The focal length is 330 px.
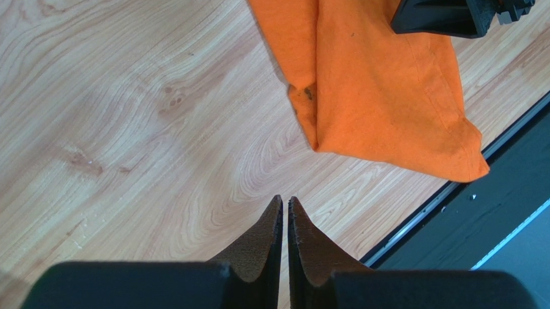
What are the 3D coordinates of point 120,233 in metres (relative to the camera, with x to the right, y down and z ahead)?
(-0.140, 0.071, 0.298)

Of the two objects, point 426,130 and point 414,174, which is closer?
point 426,130

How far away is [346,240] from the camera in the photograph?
0.364 meters

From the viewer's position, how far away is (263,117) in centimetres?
29.4

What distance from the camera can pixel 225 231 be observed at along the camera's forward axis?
0.323 m

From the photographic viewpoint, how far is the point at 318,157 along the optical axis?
0.320 metres

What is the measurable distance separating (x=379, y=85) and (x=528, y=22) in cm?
18.2

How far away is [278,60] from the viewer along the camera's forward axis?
27.4 cm

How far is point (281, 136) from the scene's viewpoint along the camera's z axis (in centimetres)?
30.4

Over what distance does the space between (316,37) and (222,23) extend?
0.078 metres

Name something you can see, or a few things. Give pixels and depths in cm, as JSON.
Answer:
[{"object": "arm bases", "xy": [444, 12], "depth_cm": 22.8}]

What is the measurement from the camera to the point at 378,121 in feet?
1.020

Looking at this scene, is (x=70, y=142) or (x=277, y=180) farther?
(x=277, y=180)

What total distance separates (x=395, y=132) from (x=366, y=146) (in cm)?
3.2

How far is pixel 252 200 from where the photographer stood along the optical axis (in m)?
0.319

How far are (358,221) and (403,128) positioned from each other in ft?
0.376

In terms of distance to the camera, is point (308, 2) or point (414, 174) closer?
point (308, 2)

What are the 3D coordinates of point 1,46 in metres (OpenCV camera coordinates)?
(-0.189, -0.075, 0.233)
